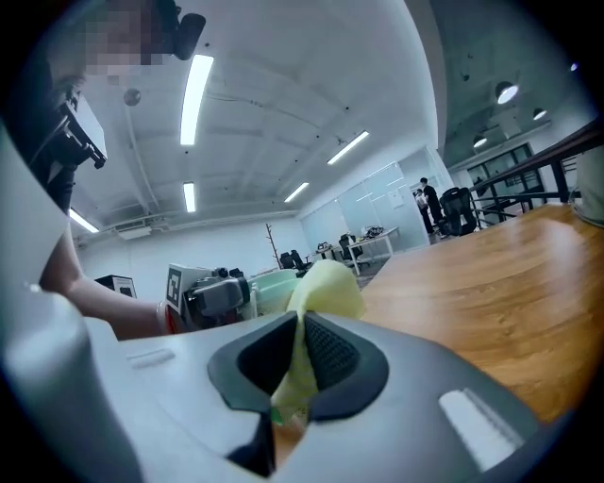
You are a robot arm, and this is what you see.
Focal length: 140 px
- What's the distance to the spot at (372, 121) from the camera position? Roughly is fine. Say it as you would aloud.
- two hundred ninety-eight centimetres
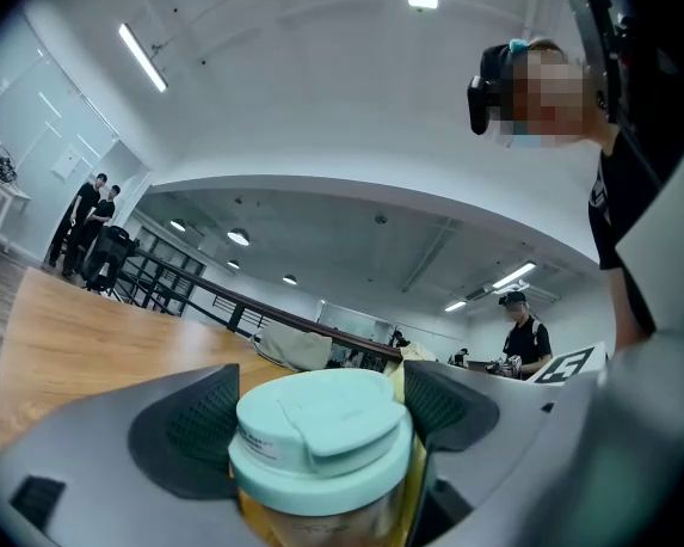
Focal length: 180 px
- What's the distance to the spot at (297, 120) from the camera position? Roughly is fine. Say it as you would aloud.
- two hundred centimetres
